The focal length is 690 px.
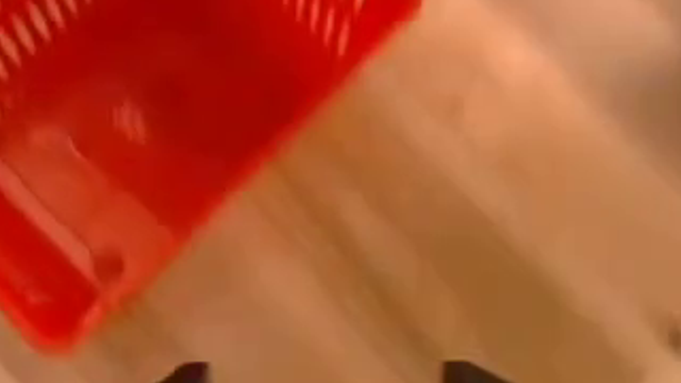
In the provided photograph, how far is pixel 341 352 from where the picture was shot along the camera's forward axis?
0.778 feet

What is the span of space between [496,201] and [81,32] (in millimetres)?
162

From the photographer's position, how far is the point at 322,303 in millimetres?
241

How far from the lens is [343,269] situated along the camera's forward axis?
9.62 inches

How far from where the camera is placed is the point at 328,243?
246mm

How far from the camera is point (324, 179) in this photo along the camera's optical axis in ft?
0.82

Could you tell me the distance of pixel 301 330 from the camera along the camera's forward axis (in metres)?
0.24

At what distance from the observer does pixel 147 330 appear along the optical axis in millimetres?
232

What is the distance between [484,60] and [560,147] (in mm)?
43

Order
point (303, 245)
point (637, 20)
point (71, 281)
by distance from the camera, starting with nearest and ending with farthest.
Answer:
point (71, 281), point (303, 245), point (637, 20)

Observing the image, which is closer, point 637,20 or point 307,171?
point 307,171

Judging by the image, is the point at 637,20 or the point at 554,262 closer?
the point at 554,262

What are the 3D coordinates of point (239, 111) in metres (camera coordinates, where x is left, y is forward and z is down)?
(0.037, 0.253, -0.029)

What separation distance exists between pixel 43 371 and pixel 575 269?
191 mm

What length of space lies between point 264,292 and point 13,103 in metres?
0.11

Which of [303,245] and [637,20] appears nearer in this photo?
[303,245]

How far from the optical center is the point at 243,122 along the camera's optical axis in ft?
0.83

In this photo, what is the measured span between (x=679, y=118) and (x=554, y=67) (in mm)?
49

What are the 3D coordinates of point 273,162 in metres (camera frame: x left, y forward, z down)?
(0.025, 0.251, -0.010)

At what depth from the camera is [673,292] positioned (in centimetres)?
25.3

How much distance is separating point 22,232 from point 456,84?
0.541 feet

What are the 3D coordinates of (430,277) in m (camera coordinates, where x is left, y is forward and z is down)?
(-0.031, 0.246, 0.031)

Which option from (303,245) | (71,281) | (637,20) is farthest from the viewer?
(637,20)
